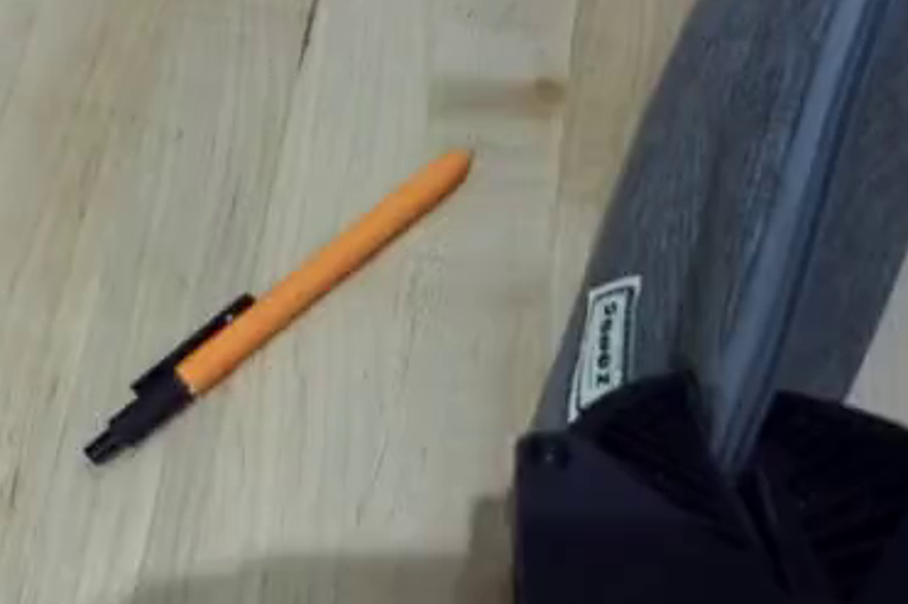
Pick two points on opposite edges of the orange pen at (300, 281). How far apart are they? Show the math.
Real size ≈ 14.3 cm
Endpoints: (88, 453), (462, 152)
Size in the image = √((462 - 88)² + (453 - 152)²) = 480 px
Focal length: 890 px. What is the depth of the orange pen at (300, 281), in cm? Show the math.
Depth = focal length × real size / size in the image = 890 × 14.3 / 480 = 26.5 cm
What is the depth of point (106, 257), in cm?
27.8
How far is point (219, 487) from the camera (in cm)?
25.7
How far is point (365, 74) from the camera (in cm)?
30.3
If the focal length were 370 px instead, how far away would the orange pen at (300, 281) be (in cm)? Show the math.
Depth = focal length × real size / size in the image = 370 × 14.3 / 480 = 11.0 cm
